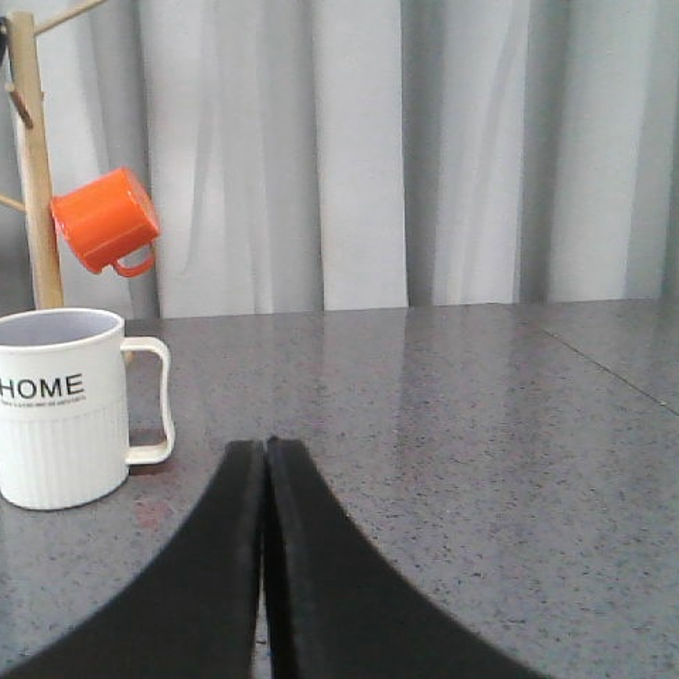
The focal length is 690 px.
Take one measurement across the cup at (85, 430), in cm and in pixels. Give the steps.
Actual size ≈ 11.9 cm
Edge pixels: (64, 308), (97, 497)
Size in the image = √((97 − 64)² + (497 − 308)²) = 192 px
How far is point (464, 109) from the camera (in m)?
0.712
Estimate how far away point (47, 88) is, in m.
0.679
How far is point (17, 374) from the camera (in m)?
0.367
